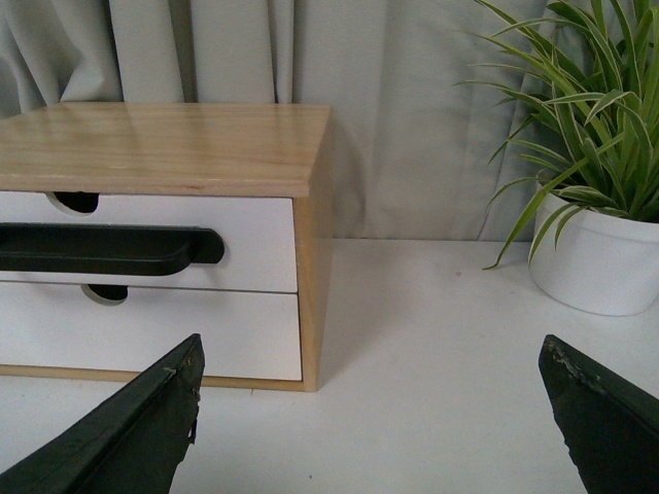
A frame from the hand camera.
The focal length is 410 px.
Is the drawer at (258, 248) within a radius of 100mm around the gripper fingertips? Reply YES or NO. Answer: NO
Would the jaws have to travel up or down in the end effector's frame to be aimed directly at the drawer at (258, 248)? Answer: down
